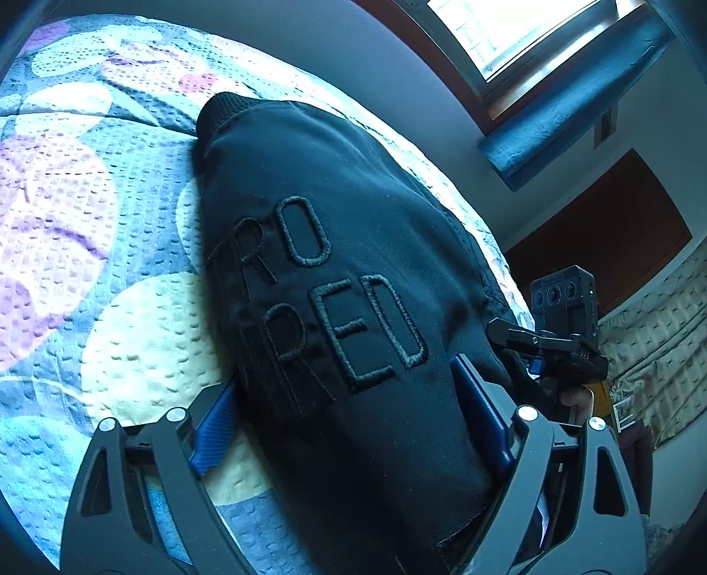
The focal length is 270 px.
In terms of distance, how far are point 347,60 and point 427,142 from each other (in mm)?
425

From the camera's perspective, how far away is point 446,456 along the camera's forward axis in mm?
65

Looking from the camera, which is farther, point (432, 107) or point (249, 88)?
point (432, 107)

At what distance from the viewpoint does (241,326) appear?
87 millimetres

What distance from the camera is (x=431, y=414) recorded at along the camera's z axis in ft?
0.235

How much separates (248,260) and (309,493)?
0.085m

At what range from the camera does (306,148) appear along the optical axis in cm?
11.4

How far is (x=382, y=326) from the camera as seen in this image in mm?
81

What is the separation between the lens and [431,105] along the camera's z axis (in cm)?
67.8

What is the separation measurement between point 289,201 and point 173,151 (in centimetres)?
11.6

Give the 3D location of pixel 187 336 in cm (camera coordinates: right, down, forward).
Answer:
(-6.9, 2.1, 9.8)

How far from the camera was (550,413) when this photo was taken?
183 millimetres

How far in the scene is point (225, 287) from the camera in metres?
0.095

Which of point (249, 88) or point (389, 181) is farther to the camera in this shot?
point (249, 88)

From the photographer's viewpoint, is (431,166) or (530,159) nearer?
(431,166)

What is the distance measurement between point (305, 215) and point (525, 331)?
0.175m

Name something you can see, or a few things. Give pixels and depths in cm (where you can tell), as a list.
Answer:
- blue cushion [565,132]
- wooden door [609,239]
- small black garment [335,283]: 8.4 cm
- quilted bedspread [89,230]
- window [507,26]

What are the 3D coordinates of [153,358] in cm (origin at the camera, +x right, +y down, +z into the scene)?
(-7.7, 2.8, 8.2)
